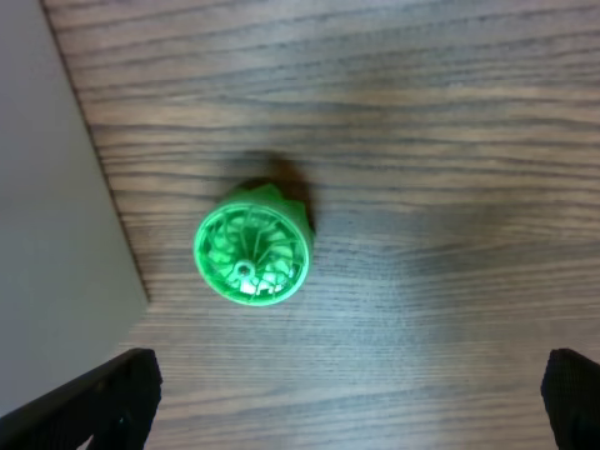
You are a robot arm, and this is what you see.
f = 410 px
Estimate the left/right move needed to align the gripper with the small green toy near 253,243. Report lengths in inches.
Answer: Left by 1.5 inches
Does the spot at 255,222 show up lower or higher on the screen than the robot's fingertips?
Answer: Higher
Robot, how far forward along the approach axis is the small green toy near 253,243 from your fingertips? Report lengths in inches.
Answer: 3.1 inches
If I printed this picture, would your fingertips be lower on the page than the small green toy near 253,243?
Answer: Yes
